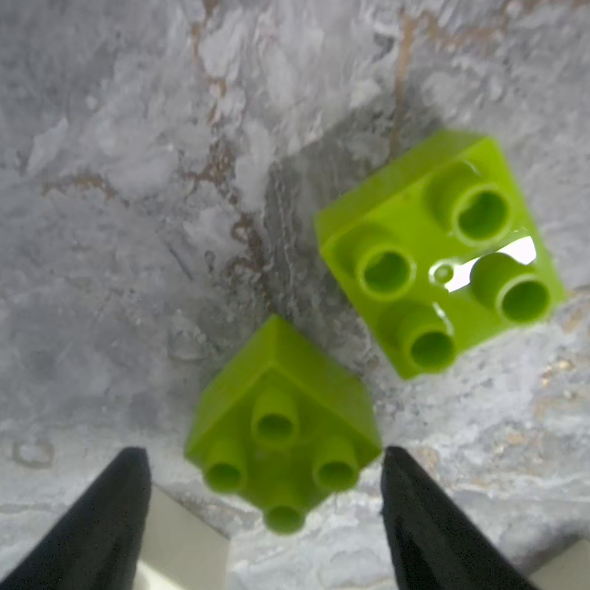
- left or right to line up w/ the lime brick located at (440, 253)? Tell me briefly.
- Relative to the gripper, the lime brick located at (440, 253) is on the right.
